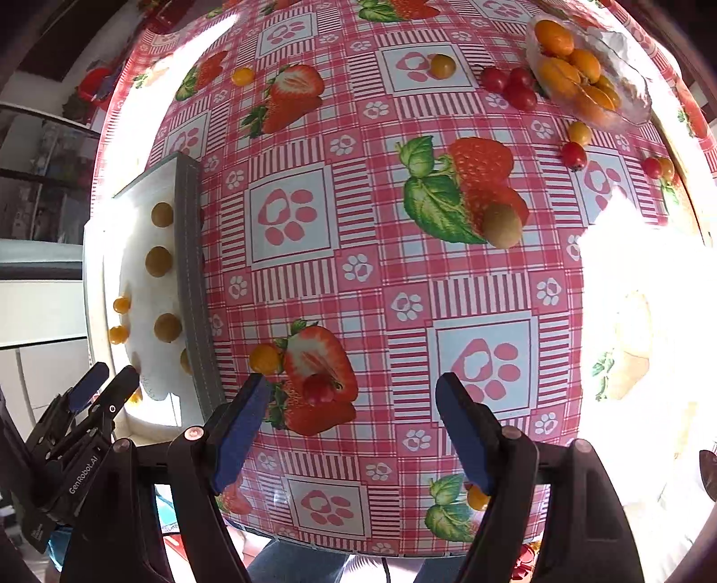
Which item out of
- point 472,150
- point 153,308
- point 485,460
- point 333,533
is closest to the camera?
point 485,460

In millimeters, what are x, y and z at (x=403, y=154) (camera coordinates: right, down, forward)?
(35, -103, 166)

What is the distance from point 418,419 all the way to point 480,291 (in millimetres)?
93

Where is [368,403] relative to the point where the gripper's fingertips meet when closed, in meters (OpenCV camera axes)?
(0.010, 0.029, 0.049)

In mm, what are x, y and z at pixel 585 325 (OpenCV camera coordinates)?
(160, 13, 138)

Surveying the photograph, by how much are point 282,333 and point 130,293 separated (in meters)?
0.201

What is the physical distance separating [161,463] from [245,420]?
34 mm

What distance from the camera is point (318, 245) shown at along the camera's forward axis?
183 mm

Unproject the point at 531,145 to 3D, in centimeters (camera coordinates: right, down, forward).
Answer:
(12.9, -11.4, 14.1)

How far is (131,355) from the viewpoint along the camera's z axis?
235mm

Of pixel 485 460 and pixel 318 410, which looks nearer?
pixel 485 460

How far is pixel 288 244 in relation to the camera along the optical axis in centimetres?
18.7

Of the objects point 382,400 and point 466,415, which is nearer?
point 466,415

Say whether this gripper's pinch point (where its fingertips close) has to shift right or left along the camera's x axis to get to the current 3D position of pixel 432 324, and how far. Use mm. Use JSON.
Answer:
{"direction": "right", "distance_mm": 49}

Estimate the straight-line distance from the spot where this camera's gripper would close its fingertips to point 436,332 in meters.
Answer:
0.067

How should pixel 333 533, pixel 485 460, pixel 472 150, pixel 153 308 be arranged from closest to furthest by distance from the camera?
pixel 485 460
pixel 472 150
pixel 333 533
pixel 153 308

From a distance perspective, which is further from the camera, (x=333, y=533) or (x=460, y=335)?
(x=333, y=533)

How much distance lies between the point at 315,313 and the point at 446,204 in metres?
0.113

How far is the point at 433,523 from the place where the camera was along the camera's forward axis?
0.167 metres

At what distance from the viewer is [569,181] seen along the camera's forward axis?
136mm

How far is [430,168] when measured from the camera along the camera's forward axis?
0.162 metres

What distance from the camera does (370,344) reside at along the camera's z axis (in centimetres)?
17.7

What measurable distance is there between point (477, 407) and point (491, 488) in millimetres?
31

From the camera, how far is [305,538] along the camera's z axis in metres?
0.193

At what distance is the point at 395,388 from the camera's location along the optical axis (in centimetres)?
17.3

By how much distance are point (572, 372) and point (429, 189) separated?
6.27 inches

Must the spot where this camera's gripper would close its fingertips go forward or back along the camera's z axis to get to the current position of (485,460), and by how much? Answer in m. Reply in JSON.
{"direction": "back", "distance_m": 0.065}
